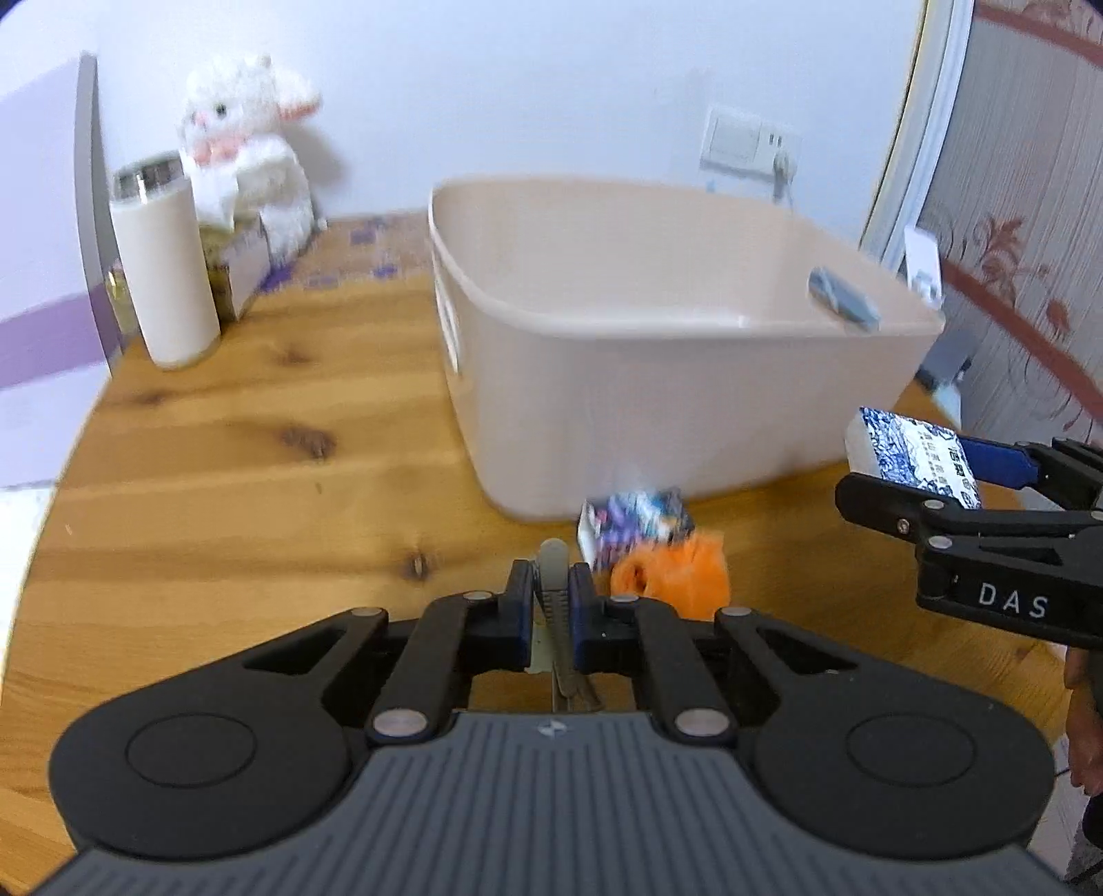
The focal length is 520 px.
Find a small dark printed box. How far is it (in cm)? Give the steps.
Position in the image: (635, 525)
Edges: (578, 545), (682, 500)
Apparent size = √((682 - 578)² + (545 - 500)²) = 113 px
Actual size ≈ 5.5 cm
Distance = focal length · actual size / apparent size = 520 · 5.5 / 113 = 25.3 cm
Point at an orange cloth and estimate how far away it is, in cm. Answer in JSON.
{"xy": [679, 575], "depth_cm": 20.5}
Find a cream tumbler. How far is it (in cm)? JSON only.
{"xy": [168, 276], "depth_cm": 26.8}
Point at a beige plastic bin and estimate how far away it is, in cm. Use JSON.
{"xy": [661, 387], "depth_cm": 19.0}
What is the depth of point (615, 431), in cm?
20.4
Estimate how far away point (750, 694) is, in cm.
7.3
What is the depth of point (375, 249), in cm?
47.7
